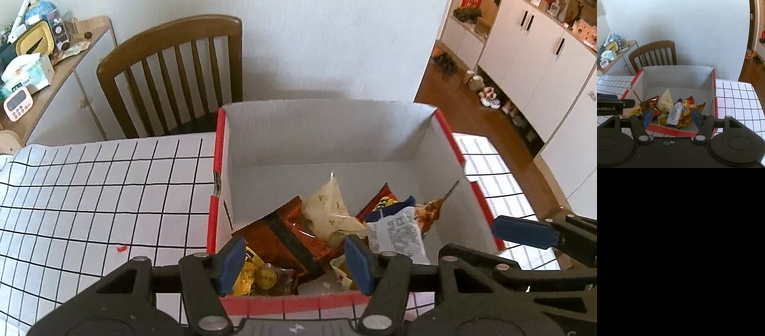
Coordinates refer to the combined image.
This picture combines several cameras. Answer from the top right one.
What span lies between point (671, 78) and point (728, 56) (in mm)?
901

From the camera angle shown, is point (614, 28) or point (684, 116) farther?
point (614, 28)

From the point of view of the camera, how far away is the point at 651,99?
0.318 m

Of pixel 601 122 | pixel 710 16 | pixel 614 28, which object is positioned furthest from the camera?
pixel 614 28

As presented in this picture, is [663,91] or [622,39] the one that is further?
[622,39]

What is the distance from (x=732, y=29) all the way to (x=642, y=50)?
0.920 meters

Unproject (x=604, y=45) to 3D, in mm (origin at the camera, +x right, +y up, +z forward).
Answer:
(-805, 431, 733)

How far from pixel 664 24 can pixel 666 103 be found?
87.2 centimetres

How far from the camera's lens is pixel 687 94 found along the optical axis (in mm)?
380

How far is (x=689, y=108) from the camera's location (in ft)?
0.840

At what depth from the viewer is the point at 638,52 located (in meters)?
0.793

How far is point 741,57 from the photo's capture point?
962 mm

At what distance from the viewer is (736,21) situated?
0.686 metres

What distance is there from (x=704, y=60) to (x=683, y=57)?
247 millimetres

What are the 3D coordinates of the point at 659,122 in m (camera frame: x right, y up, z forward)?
(-0.062, -0.113, 0.264)

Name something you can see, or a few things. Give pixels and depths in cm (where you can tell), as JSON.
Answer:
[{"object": "wooden chair", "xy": [655, 54], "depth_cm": 90.9}, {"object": "cream triangular packet", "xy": [666, 100], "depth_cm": 31.2}, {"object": "brown-orange bag", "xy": [651, 104], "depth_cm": 30.2}, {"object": "yellow-orange bag", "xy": [690, 109]}, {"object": "table", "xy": [739, 100], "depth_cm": 32.7}]

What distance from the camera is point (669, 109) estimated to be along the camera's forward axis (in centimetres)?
28.8

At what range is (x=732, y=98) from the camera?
0.341m
